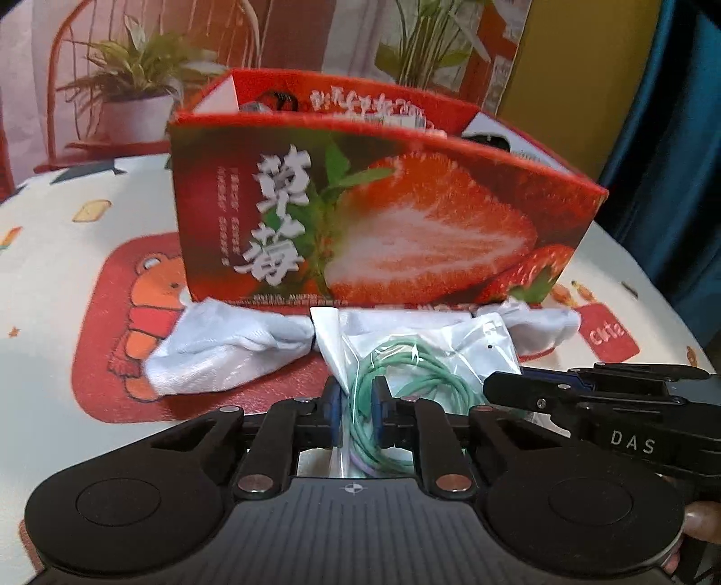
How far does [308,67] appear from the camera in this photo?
48.3cm

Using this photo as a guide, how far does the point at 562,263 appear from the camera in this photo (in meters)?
0.257

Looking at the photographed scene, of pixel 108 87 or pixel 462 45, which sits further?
pixel 462 45

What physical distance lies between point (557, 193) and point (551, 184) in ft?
0.037

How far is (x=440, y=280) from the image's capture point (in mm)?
239

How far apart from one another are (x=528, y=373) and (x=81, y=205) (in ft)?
1.493

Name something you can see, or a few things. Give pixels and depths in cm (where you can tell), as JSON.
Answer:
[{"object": "clear plastic bag", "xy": [342, 355]}, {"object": "strawberry-printed box", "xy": [383, 216], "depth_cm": 19.0}]

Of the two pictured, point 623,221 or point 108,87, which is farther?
point 623,221

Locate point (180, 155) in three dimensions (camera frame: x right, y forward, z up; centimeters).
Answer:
(-8.8, 13.8, 7.3)

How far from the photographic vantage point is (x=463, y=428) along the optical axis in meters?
0.089

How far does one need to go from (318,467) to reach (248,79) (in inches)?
14.32

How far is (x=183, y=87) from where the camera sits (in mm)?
435

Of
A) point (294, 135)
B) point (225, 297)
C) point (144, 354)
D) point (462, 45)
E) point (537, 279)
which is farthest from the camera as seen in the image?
point (462, 45)

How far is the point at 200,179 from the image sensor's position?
0.151 meters

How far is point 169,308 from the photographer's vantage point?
0.684ft

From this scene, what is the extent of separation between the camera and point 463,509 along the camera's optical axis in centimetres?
5.0

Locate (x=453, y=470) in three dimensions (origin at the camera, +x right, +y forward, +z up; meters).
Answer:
(0.020, 0.062, -0.035)

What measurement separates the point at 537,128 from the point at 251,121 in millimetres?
733
